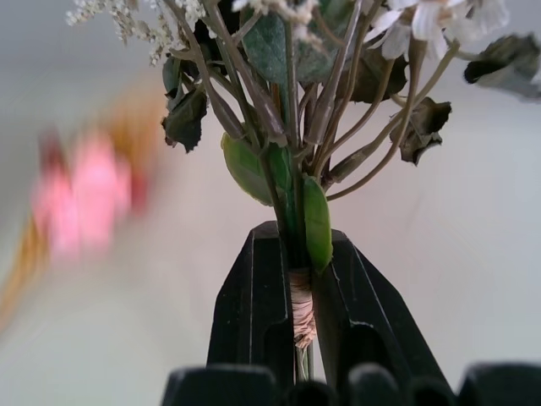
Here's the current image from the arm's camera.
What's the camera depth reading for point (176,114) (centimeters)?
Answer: 10.1 cm
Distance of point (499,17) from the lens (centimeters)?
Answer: 7.4 cm
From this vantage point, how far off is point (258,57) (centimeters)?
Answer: 7.6 cm
